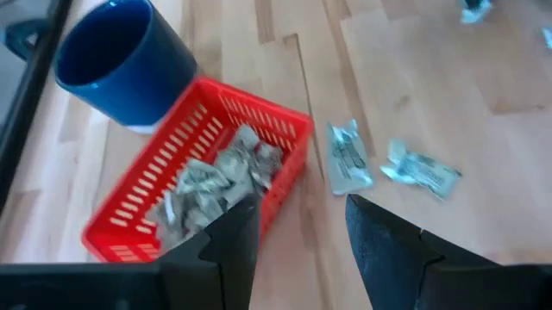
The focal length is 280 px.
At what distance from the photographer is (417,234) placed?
7.1cm

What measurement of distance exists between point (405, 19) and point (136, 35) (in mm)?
264

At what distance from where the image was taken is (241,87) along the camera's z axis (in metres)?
0.284

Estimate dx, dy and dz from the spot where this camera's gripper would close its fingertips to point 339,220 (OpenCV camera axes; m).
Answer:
(0.035, 0.027, 0.098)

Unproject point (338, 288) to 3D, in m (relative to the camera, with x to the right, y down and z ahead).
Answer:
(0.041, 0.089, 0.190)

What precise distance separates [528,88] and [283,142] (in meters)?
0.187

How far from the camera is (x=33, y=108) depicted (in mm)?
361

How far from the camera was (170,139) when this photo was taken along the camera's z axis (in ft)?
0.737

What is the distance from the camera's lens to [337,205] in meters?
0.212

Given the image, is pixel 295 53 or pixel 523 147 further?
pixel 295 53

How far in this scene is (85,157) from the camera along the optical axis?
307mm

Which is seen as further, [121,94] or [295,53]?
[295,53]

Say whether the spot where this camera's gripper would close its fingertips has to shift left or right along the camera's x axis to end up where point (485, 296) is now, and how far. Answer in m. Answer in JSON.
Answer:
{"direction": "right", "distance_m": 0.022}

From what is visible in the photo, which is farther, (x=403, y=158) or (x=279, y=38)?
(x=279, y=38)

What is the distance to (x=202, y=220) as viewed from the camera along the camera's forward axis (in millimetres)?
210

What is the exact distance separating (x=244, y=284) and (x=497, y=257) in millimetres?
175

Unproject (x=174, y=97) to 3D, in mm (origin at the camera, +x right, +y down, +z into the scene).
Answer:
(-97, -56, 259)

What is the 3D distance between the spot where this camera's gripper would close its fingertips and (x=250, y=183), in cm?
10.7

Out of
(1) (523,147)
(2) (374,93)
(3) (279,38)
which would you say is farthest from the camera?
(3) (279,38)

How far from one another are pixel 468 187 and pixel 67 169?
384 millimetres

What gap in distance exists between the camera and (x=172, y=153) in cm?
23.0

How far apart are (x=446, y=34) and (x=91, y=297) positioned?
29.6cm

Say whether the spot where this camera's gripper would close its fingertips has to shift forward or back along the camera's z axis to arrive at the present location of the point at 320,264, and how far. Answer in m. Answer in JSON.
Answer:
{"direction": "forward", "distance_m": 0.089}

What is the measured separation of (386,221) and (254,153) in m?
0.158

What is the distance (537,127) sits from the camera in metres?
0.193

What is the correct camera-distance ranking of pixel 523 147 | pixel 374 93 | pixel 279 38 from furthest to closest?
pixel 279 38 → pixel 374 93 → pixel 523 147

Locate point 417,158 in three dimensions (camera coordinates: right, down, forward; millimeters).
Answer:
(101, 1, 201)
